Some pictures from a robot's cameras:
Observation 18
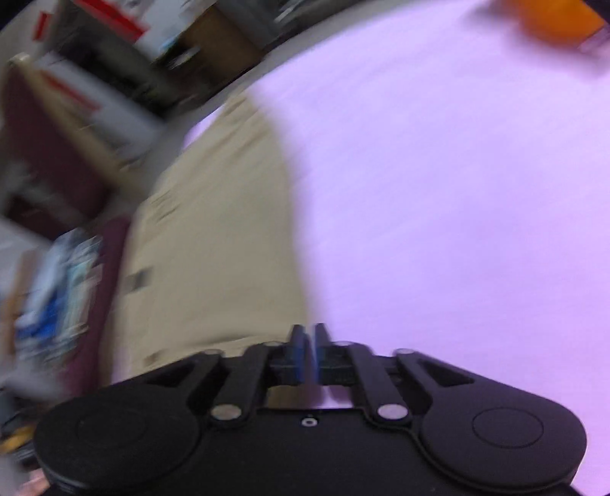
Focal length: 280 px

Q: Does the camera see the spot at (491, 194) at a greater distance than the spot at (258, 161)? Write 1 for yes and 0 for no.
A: 0
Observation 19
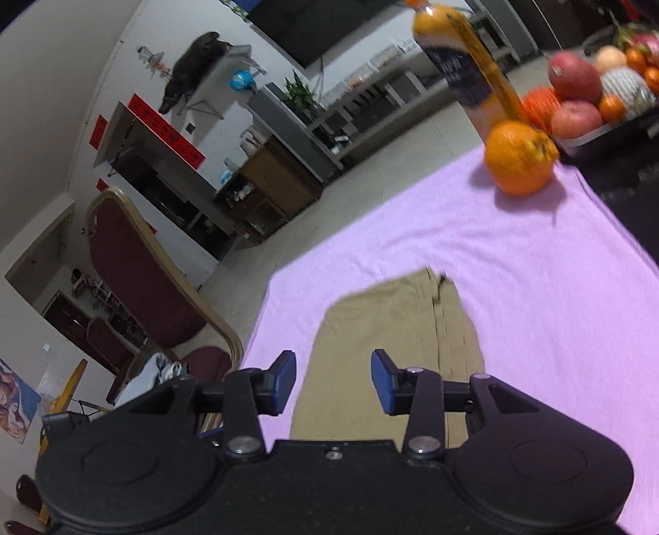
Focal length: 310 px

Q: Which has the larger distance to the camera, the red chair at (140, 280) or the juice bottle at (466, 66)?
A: the red chair
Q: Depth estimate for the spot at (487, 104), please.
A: 32.5 centimeters
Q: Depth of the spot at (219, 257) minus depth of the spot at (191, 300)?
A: 320.8 centimeters
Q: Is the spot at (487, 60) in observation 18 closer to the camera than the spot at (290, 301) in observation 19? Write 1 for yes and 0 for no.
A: 1
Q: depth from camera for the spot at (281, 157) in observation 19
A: 218.7 centimeters
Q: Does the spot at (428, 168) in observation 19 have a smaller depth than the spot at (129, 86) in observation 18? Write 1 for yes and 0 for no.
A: 1
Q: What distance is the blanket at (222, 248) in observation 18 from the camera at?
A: 25.7 centimeters
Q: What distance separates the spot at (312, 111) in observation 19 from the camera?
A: 206.4 centimeters
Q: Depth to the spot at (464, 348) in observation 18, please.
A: 12.2 centimeters
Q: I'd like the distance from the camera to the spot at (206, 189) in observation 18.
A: 33.1 centimeters
